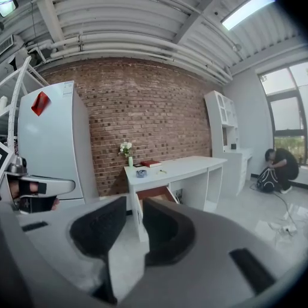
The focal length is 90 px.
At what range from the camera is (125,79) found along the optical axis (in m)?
1.069

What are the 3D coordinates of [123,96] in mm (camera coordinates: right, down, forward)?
(-390, -799, 1079)

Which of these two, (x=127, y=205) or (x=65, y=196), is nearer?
(x=65, y=196)

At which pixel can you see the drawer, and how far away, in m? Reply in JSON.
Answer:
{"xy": [153, 193], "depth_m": 0.781}

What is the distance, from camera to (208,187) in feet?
4.194

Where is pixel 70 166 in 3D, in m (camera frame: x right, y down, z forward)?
(-0.509, 0.079, 0.415)

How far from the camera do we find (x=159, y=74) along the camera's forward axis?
4.266 feet

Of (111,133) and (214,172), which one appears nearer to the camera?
(111,133)

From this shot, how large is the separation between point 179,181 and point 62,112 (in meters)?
1.575

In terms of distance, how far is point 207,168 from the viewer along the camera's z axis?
0.961 meters

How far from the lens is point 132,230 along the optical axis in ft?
2.925

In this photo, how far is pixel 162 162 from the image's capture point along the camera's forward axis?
4.039ft

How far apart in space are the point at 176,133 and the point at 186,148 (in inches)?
12.64

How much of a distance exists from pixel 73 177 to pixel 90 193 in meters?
0.277

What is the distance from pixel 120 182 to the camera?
112.6 cm

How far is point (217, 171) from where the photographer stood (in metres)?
1.123

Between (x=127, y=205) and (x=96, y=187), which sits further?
(x=127, y=205)

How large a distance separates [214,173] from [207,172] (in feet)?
1.039
